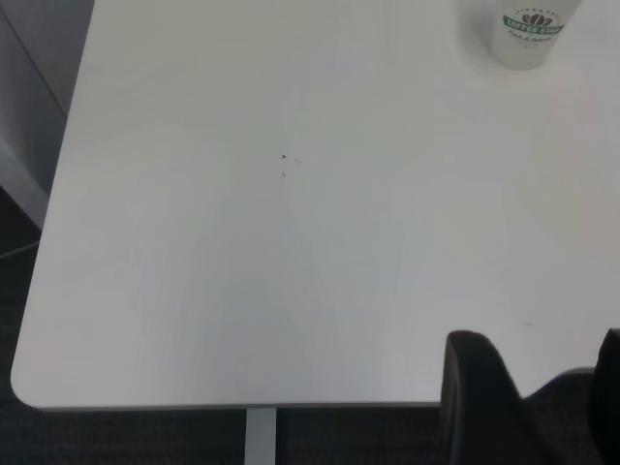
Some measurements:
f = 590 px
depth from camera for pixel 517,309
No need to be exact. Pixel 517,309 sits about 50 centimeters away.
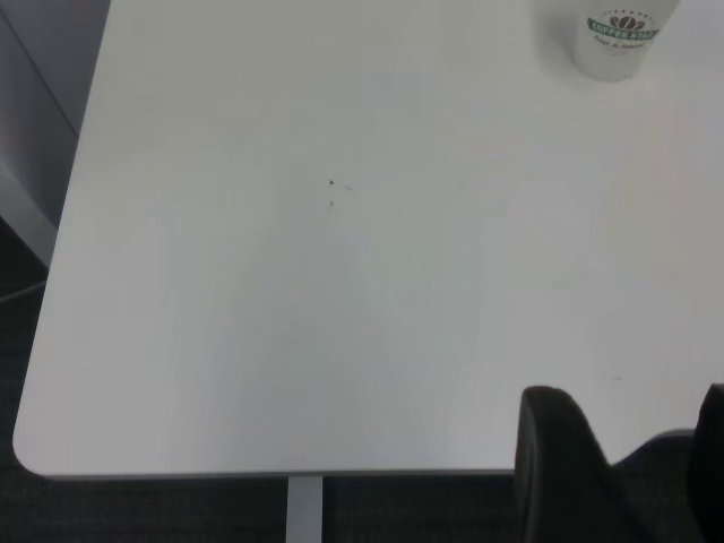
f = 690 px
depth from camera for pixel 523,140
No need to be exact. Pixel 523,140 sits about 59 centimeters away.
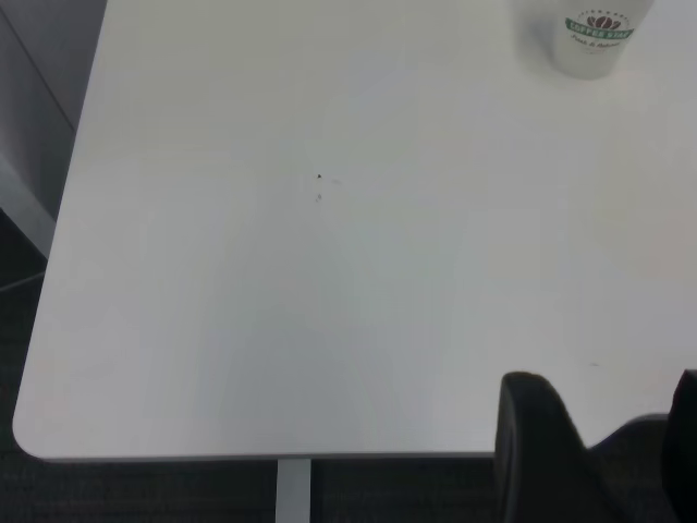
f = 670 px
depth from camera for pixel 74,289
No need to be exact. Pixel 74,289 sits about 53 centimeters away.
